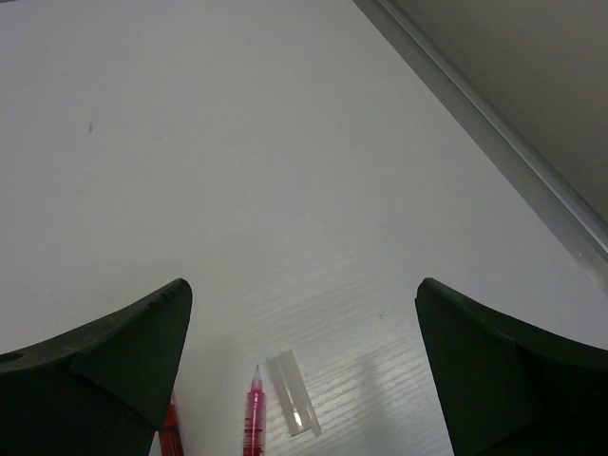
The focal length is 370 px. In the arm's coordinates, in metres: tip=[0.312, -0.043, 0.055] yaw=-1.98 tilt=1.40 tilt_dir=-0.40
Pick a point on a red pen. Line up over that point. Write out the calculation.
Red pen: pixel (256, 398)
Where the gripper would land: (307, 340)
Gap right in the image ≈ -0.026 m
Gap up in the image ≈ -0.030 m
Image right, in the arm's axes = (cos(yaw), sin(yaw)) = (cos(-1.98), sin(-1.98)) = (-0.398, -0.917)
Image up, in the arm's axes = (-sin(yaw), cos(yaw)) = (0.917, -0.398)
Move = gap right * image right + gap up * image up = -0.026 * (-0.398, -0.917) + (-0.030) * (0.917, -0.398) = (-0.017, 0.036) m
New position = tip + move = (0.312, -0.043) + (-0.017, 0.036) = (0.295, -0.007) m
Distance to move = sqrt((-0.017)^2 + 0.036^2) = 0.040 m
Lined up before the move (within 0.02 m)? 0.040 >= 0.02, so no
